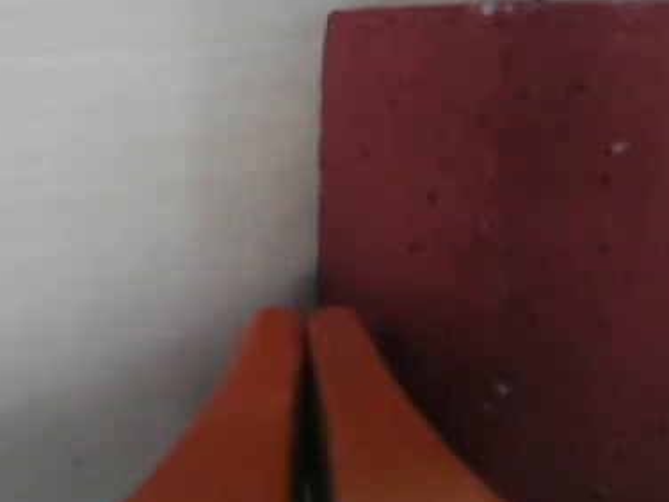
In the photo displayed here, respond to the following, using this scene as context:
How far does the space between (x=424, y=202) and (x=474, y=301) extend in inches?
0.53

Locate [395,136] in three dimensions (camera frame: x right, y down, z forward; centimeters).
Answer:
(0.8, -1.5, 11.3)

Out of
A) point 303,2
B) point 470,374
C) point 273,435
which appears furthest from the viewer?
point 303,2

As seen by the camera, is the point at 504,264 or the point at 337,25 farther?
the point at 337,25

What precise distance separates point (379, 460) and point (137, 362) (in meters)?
0.061

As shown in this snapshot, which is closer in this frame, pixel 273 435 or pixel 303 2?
pixel 273 435

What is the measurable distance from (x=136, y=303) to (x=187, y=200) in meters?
0.017

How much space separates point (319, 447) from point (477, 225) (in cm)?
3.1

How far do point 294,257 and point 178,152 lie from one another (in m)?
0.025

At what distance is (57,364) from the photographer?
0.128 meters

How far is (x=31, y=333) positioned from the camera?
126mm

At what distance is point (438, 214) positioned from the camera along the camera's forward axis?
10.8 centimetres

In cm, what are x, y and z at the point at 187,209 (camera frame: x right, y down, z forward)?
(-2.2, -0.6, 13.1)

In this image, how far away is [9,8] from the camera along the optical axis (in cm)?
11.5

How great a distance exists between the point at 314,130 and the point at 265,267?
2.3cm

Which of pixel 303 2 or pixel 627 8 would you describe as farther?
pixel 303 2

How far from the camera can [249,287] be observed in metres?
0.137

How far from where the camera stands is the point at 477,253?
10.5 centimetres

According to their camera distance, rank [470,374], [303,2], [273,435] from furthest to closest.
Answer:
1. [303,2]
2. [470,374]
3. [273,435]

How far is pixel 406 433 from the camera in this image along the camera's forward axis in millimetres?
87

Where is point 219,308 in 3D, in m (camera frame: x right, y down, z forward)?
(-0.018, 0.009, 0.136)

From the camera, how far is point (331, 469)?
0.082 meters

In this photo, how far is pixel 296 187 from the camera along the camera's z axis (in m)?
0.137
